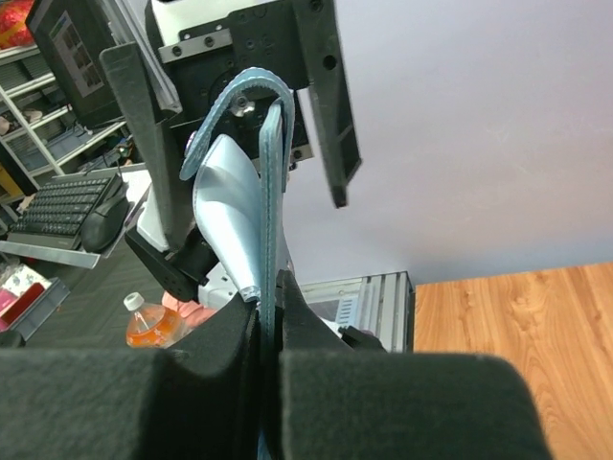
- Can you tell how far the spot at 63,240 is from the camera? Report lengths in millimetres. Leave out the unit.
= 636
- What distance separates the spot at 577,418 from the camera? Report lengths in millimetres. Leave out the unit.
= 495
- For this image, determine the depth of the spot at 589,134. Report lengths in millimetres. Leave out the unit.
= 600
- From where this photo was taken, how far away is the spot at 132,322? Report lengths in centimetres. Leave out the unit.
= 72.9
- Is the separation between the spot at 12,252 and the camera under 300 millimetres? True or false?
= False
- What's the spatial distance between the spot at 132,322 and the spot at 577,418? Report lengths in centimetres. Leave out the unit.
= 67.6
